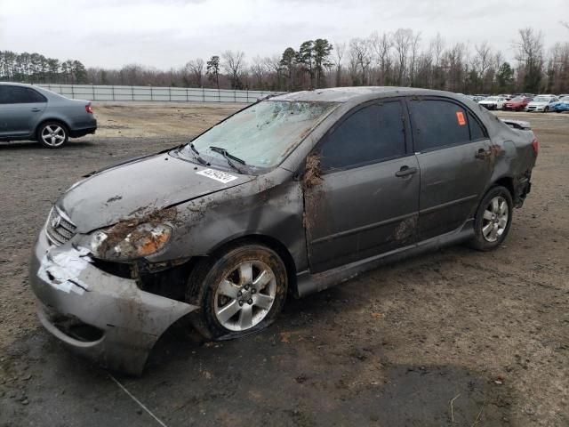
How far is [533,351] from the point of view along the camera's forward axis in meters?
3.04

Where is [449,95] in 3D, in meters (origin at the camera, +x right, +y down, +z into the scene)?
(1.55, -1.11, 4.46)

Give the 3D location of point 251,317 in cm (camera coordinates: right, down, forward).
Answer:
(-22, 69, 315)

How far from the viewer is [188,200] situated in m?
2.92

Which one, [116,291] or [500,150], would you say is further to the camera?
[500,150]

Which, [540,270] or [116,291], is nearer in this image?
[116,291]

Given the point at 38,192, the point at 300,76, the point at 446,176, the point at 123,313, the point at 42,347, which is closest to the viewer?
the point at 123,313

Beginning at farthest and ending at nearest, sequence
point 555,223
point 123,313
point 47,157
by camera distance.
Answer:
point 47,157
point 555,223
point 123,313

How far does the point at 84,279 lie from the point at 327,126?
1959 mm

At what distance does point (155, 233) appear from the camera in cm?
273

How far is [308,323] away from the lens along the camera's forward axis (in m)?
3.39

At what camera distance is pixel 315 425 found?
2.38m

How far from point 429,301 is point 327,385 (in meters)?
1.41

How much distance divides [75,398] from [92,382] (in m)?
0.16

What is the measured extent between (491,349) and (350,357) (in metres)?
0.92

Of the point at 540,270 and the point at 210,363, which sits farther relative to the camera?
the point at 540,270

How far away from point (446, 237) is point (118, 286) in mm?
2951

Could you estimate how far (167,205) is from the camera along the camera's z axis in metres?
2.89

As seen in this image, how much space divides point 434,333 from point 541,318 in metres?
0.87

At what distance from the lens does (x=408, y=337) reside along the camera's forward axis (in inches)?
126

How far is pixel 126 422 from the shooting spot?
238 centimetres

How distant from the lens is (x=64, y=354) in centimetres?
294

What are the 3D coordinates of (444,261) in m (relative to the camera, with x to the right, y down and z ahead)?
(1.55, 0.46, 4.59)
